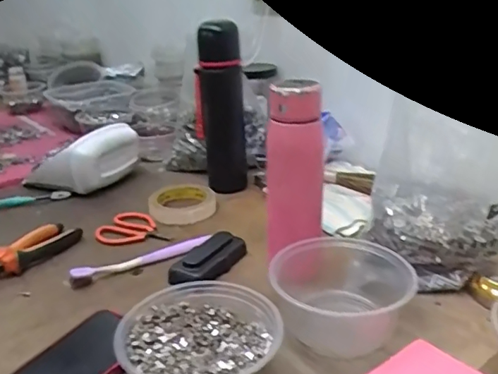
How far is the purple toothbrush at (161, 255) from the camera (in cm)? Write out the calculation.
Edges: (68, 274), (208, 238)
Real size across the line of sight ≈ 17.9 cm
Size in the image = sqrt((208 - 68)^2 + (274 - 238)^2) = 145 px
Focal length ≈ 530 px
Depth = focal length * real size / size in the image = 530 * 17.9 / 145 = 65.4 cm
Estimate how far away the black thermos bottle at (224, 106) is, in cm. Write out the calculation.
Edges: (215, 19), (227, 193)
Real size across the line of sight ≈ 27.6 cm
Size in the image = sqrt((227 - 215)^2 + (193 - 19)^2) = 174 px
Depth = focal length * real size / size in the image = 530 * 27.6 / 174 = 84.1 cm
